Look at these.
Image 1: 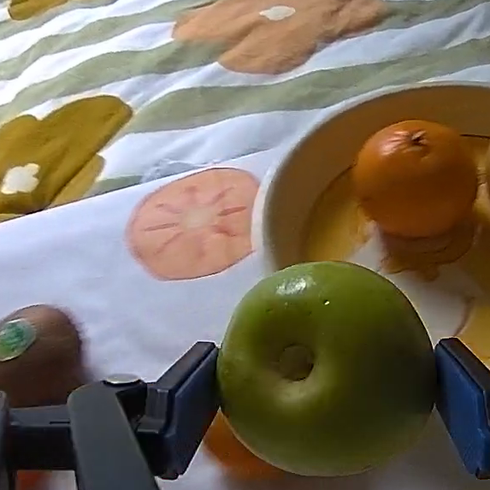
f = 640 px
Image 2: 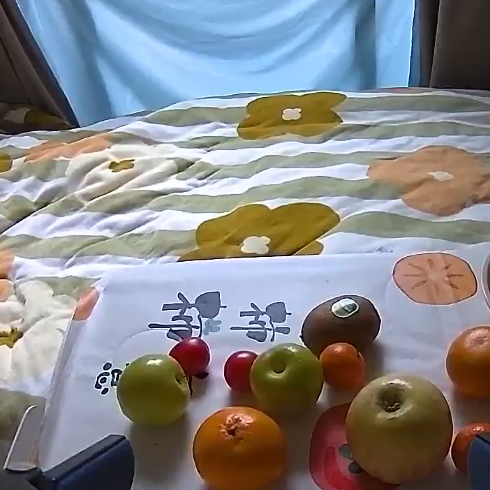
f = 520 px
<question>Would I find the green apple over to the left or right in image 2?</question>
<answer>right</answer>
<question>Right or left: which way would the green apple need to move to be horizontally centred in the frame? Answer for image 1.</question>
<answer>left</answer>
